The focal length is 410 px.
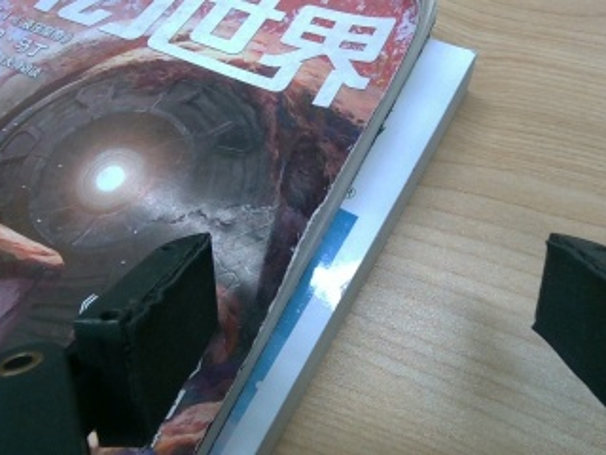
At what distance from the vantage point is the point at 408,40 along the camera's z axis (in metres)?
0.129

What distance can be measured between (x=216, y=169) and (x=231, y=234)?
0.022 meters

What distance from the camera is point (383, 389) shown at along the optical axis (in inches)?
4.55

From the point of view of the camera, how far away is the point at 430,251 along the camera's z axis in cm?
13.0

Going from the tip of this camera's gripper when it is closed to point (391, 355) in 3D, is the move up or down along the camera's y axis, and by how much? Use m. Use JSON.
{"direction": "down", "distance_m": 0.031}

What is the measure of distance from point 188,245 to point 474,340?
8.5cm

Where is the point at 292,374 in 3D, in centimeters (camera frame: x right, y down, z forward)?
(-0.2, 3.7, 10.6)

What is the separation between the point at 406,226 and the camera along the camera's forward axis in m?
0.134

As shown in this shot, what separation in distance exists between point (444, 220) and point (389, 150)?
0.099 ft

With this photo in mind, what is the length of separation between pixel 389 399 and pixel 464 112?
0.104 m

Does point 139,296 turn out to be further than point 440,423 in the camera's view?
No

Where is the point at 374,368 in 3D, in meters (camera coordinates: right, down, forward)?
(0.021, 0.041, 0.118)

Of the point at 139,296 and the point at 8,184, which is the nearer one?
the point at 139,296

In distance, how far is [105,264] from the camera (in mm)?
118

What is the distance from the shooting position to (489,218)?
0.131 metres

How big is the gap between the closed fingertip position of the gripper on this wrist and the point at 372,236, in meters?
0.007

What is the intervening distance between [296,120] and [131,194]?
0.053m

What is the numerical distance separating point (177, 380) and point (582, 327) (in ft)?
0.246

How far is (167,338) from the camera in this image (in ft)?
0.232

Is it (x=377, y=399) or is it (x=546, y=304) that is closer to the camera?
(x=546, y=304)

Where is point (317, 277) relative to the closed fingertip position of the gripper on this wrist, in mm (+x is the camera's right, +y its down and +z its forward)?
(-15, 7, 3)

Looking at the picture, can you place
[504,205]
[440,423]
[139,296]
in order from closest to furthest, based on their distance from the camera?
[139,296] < [440,423] < [504,205]

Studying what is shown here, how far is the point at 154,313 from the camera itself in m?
0.067

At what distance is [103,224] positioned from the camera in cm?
12.3

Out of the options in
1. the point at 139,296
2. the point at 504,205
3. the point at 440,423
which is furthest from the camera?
the point at 504,205

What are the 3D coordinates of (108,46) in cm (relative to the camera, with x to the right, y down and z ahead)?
(-6.9, -6.5, 15.3)

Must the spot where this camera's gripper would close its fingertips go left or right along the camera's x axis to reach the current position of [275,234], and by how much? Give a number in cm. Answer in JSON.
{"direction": "left", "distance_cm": 2.7}
